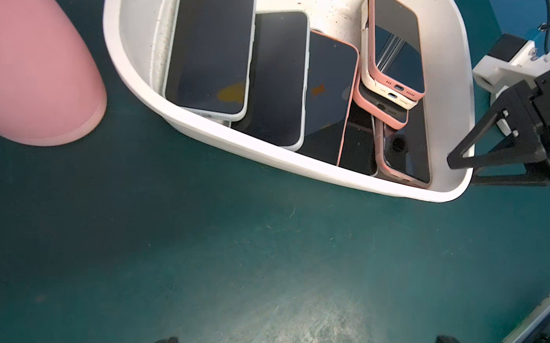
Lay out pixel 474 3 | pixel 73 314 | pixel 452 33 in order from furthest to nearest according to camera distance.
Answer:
pixel 474 3 → pixel 452 33 → pixel 73 314

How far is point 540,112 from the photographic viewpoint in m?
0.197

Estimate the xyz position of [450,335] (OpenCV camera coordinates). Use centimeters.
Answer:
(22.0, 19.3, 29.2)

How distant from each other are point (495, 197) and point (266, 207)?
1.249 feet

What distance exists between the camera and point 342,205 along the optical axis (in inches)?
11.40

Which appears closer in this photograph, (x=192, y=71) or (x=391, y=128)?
(x=192, y=71)

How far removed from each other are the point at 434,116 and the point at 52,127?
37.2cm

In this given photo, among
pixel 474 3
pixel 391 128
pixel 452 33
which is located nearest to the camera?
pixel 391 128

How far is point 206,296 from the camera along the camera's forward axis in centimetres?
22.8

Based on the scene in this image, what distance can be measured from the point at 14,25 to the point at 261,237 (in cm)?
19.8

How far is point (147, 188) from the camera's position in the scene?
239mm

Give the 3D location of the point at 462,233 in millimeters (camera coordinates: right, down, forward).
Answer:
(268, 83, 337)

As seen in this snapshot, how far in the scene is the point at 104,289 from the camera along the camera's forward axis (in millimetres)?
212

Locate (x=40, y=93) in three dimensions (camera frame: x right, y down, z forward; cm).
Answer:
(-13.3, -4.2, 17.4)

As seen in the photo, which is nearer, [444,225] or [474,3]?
[444,225]

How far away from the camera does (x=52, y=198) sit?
21.9cm

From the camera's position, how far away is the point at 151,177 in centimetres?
24.2

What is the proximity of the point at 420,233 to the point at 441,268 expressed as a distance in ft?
0.174

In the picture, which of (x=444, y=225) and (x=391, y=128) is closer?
(x=391, y=128)

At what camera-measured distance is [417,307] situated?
11.28 inches

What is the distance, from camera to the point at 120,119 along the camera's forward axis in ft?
0.810

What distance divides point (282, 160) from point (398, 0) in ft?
0.963

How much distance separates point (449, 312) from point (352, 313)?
0.494ft
